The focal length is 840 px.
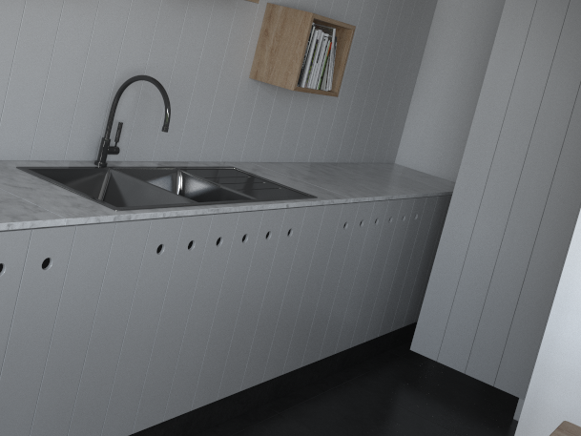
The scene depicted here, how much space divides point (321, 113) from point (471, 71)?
119 cm

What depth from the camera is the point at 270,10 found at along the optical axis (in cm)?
365

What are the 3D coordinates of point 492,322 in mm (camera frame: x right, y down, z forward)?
(984, 505, 4140)

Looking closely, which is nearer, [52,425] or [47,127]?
[52,425]

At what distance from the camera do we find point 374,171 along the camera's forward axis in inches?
186

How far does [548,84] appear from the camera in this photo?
3.92m

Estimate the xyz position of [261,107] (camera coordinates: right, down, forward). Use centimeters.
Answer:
(-13, -51, 389)

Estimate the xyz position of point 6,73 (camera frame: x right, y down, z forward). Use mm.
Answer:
(-900, -456, 2655)

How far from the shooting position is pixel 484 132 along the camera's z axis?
4104 millimetres

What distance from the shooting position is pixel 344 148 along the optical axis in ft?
15.4

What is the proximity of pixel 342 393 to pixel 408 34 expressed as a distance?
2.18 m

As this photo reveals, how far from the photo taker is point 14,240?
2.16 m

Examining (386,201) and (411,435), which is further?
(386,201)

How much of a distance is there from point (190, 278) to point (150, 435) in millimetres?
568

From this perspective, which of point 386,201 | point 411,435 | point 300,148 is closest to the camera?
point 411,435

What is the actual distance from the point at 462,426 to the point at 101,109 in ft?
7.03

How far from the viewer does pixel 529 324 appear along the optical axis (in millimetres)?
4048

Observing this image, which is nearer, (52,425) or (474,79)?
(52,425)

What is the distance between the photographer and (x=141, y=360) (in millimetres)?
2776

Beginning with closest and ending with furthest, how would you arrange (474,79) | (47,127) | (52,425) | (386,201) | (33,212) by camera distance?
(33,212) → (52,425) → (47,127) → (386,201) → (474,79)

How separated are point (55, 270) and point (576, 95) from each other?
8.51 ft

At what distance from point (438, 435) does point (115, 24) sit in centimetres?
219

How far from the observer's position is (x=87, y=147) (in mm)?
3054
